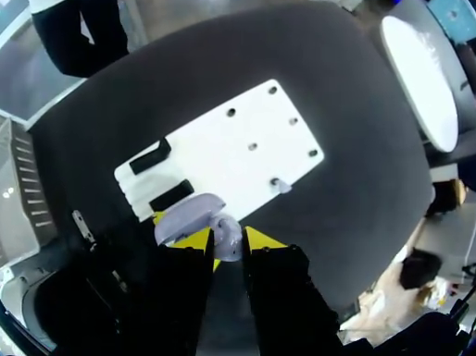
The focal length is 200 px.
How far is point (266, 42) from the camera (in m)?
0.320
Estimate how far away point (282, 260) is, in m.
0.080
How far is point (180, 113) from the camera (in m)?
0.281
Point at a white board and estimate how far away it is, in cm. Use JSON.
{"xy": [255, 140], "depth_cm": 28.7}
